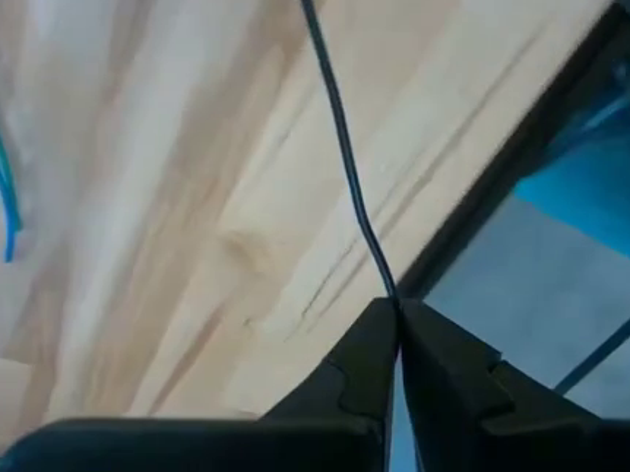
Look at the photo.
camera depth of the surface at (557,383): 164.7cm
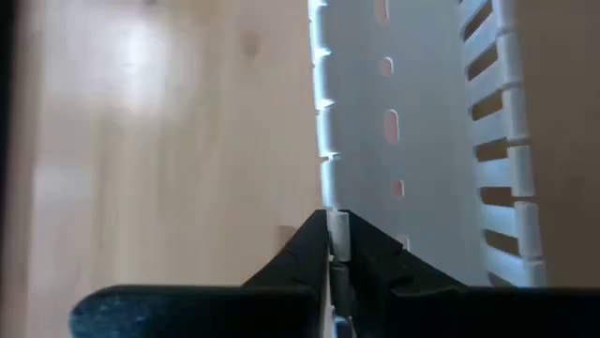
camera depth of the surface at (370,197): 12.7cm
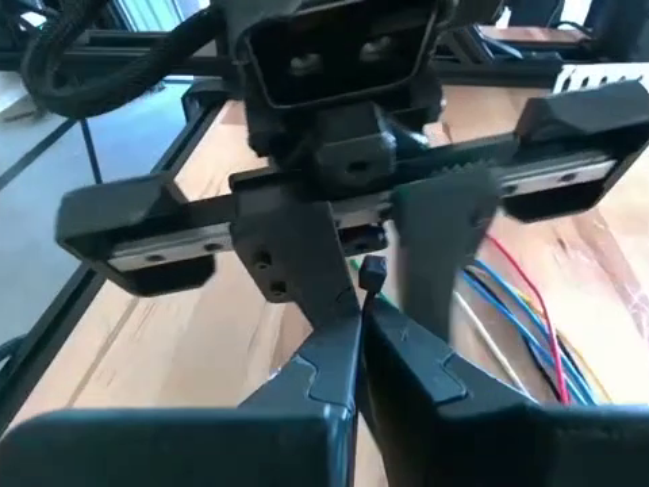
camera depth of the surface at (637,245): 24.2cm
